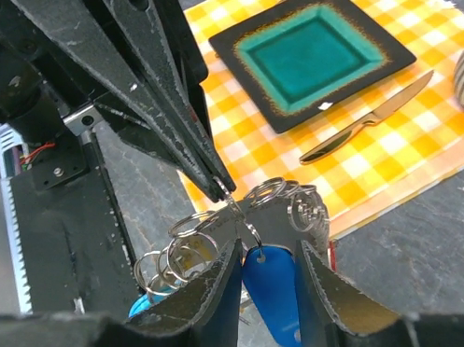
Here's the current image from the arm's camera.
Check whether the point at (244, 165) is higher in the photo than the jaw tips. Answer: Yes.
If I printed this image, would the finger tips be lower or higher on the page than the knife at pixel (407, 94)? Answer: In the image, the finger tips appear lower than the knife at pixel (407, 94).
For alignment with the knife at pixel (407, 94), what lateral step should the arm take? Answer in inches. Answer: Around 6.7in right.
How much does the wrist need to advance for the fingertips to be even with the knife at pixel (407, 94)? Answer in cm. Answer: 31.0cm in the pointing direction.
